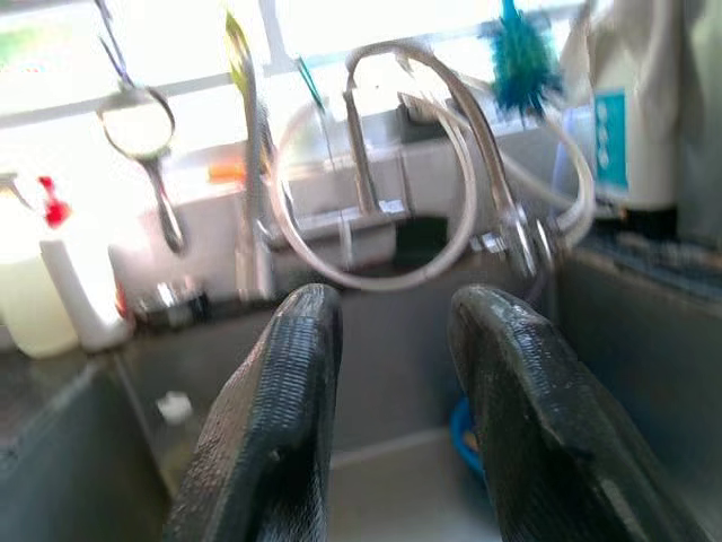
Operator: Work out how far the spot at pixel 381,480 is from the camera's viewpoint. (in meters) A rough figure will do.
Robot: 0.53m
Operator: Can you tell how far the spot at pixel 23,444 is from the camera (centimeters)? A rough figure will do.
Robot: 34cm
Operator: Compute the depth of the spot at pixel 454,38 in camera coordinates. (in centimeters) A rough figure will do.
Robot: 55cm
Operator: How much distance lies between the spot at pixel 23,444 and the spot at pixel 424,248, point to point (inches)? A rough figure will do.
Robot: 17in
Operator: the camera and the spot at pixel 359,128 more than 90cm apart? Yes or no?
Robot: no
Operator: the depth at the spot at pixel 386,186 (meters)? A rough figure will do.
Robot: 0.53m
